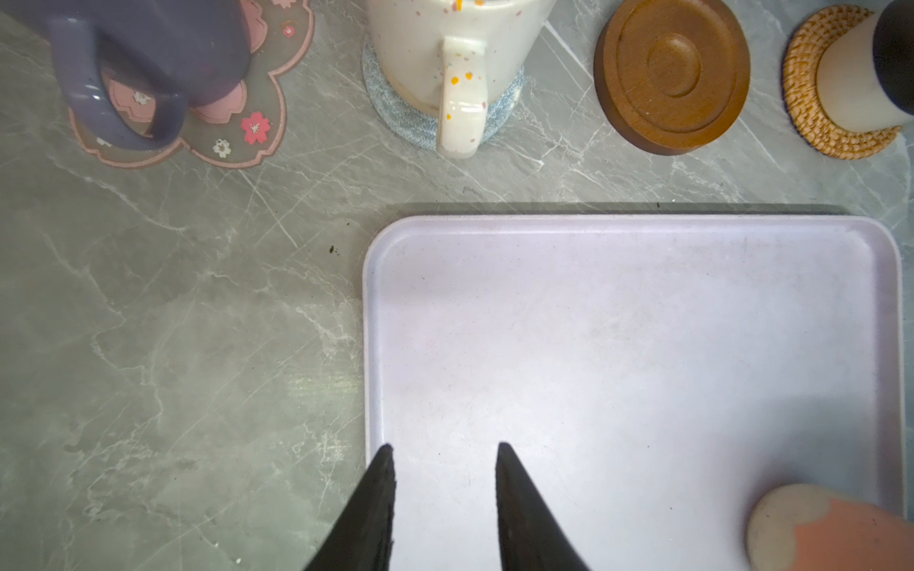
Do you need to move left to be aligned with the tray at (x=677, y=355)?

nope

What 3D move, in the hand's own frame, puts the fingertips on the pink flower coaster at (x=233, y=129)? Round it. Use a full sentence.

Move the gripper 13 cm left, 8 cm up and 15 cm forward.

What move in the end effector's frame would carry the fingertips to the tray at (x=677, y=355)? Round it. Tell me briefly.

It's 16 cm right, 6 cm down and 12 cm forward.

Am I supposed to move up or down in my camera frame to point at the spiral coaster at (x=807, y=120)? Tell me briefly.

The gripper should go up.

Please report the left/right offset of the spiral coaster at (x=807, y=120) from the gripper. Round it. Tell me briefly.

Roughly 27 cm right.

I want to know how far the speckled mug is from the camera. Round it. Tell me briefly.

Looks like 12 cm.

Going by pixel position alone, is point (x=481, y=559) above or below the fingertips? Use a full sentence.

Point (x=481, y=559) appears below the fingertips in the photo.

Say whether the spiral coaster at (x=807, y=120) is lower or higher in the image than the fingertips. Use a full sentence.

In the image, the spiral coaster at (x=807, y=120) appears higher than the fingertips.

